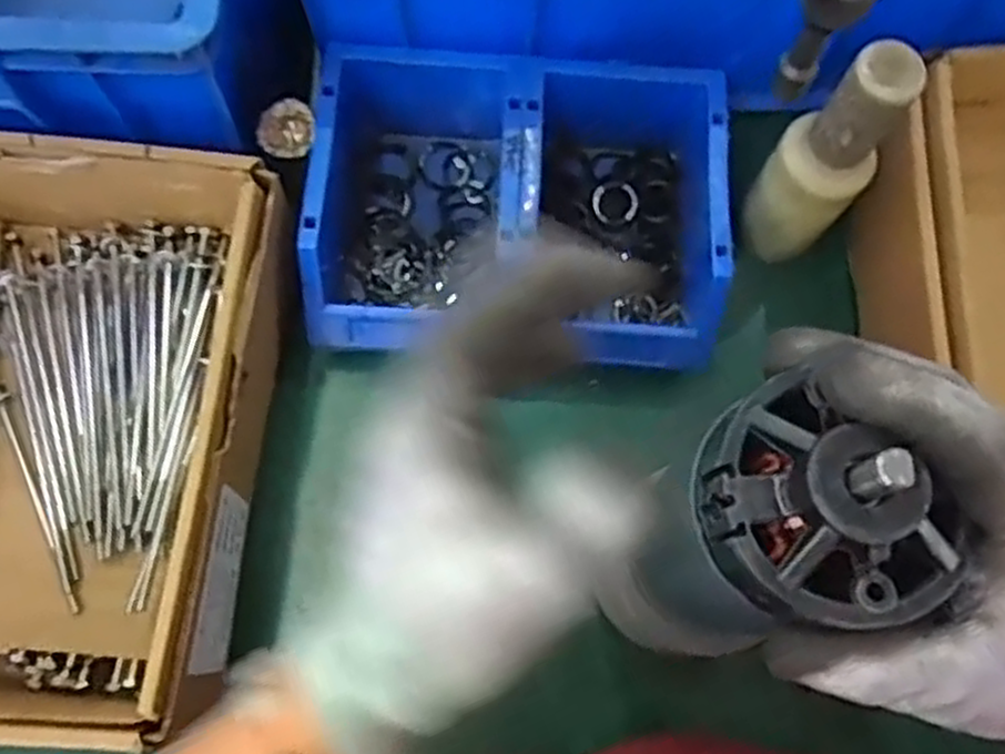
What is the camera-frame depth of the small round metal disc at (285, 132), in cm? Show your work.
Opposite edges: (285, 98), (285, 159)
Real size across the line of sight ≈ 3.2 cm
Size in the image = 159 − 98 = 61 px
Focal length ≈ 860 px
Depth = focal length × real size ÷ size in the image = 860 × 3.2 ÷ 61 = 45.1 cm
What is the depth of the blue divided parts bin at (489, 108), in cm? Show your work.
Opposite edges: (301, 209), (729, 206)
Real size across the line of sight ≈ 23.3 cm
Size in the image = √((729 − 301)² + (209 − 206)²) = 428 px
Depth = focal length × real size ÷ size in the image = 860 × 23.3 ÷ 428 = 46.8 cm
